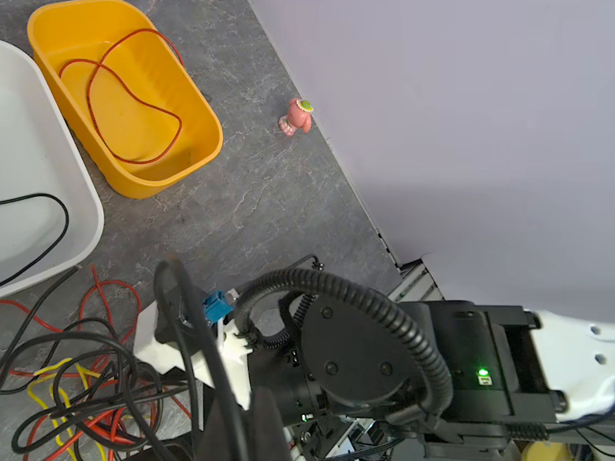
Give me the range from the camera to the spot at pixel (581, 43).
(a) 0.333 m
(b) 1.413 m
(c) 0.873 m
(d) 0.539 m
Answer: d
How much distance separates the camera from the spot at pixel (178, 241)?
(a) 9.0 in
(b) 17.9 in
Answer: b
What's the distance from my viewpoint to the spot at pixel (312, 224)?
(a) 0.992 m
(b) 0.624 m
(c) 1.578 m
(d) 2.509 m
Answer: b
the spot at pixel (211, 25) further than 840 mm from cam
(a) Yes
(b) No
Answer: b
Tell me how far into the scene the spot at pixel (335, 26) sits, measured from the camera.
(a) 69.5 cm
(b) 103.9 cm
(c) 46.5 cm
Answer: a
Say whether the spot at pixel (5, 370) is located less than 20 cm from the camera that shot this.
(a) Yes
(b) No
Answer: b
